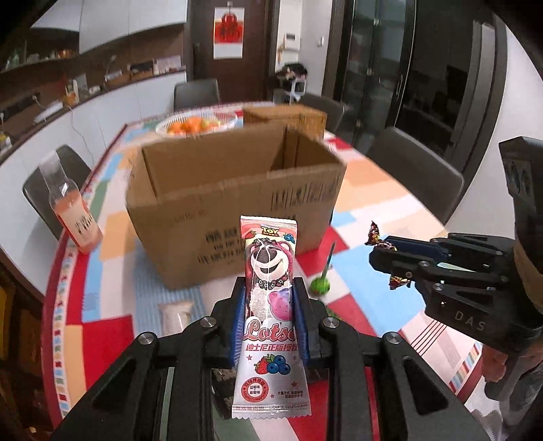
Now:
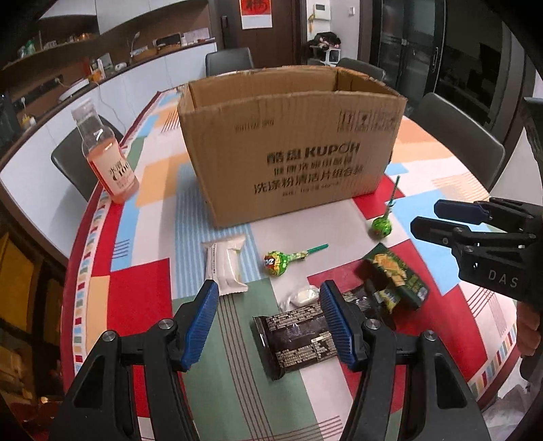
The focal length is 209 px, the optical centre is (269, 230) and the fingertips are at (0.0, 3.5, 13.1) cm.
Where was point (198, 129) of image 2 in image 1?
[141, 218]
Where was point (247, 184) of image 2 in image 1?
[191, 258]
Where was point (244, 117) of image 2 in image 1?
[180, 209]
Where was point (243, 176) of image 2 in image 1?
[186, 253]
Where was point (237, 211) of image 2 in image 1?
[185, 278]
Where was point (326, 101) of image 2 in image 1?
[258, 187]
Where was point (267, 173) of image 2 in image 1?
[208, 249]
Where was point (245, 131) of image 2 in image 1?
[183, 220]
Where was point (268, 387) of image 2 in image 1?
[221, 425]
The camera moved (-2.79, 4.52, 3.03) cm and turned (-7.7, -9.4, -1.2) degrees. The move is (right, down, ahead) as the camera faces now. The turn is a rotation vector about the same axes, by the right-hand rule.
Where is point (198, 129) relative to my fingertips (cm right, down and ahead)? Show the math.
Match in image 1: (141, 218)
Lens distortion: too large to triangulate
Depth by eye ≈ 14.2 cm
Right of the camera ≈ -5.5 cm
Down from the camera ≈ -7.9 cm
From the fingertips = (right, down, depth) − fingertips = (-5.5, -7.9, 14.2) − (0.0, 3.5, 13.1) = (-5.5, -11.4, 1.1) cm
Between the fingers? no
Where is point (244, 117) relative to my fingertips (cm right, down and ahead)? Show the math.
Match in image 1: (180, 209)
Lens distortion: too large to triangulate
Depth by eye ≈ 14.5 cm
Right of the camera ≈ -1.9 cm
Down from the camera ≈ -8.9 cm
From the fingertips = (right, down, depth) − fingertips = (-1.9, -8.9, 14.5) − (0.0, 3.5, 13.1) = (-1.9, -12.4, 1.4) cm
Between the fingers? no
